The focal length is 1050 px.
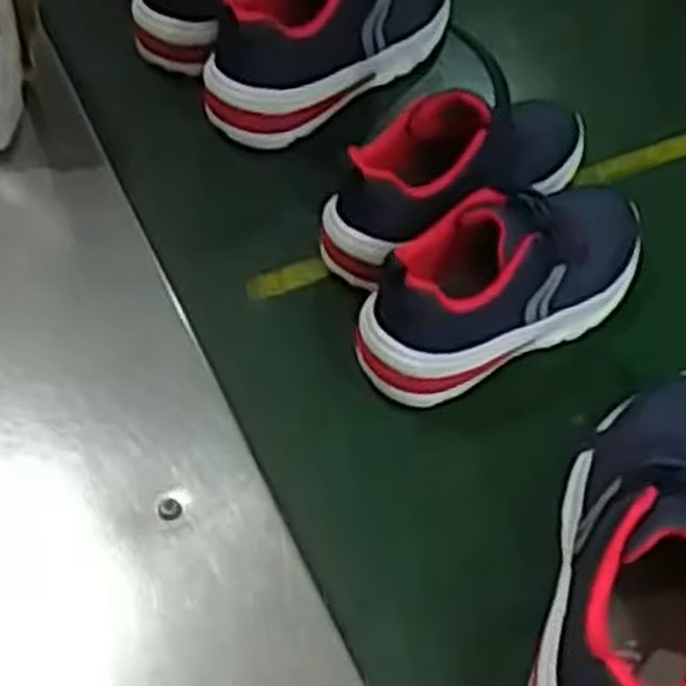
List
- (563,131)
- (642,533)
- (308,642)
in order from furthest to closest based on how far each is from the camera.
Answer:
(563,131) > (308,642) > (642,533)

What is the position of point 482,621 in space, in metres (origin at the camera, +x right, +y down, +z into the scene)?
(0.076, 0.153, 0.573)

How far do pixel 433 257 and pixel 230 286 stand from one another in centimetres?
16.1

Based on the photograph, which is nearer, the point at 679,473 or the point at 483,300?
the point at 679,473

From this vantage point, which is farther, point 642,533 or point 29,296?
point 29,296

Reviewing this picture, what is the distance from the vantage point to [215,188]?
0.730 m

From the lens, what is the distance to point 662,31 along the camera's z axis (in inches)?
43.28

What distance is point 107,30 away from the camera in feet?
2.532

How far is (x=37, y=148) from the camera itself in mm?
731

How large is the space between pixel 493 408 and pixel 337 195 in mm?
165

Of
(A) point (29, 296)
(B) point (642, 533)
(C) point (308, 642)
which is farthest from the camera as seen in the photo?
(A) point (29, 296)

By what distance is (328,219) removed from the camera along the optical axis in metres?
0.650

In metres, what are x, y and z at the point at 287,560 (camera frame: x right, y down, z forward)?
(-0.028, 0.112, 0.548)

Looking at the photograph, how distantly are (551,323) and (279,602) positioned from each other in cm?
22.8

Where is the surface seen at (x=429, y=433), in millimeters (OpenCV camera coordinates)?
(51, 54, 618)

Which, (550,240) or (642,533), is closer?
(642,533)

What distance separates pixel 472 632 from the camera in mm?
571

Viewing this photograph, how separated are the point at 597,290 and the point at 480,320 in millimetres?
91

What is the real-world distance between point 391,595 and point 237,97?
0.340 m

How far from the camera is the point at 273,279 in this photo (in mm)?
672

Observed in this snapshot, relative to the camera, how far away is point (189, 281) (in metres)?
0.713

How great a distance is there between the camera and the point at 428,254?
1.961ft

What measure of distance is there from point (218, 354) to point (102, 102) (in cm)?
21.5
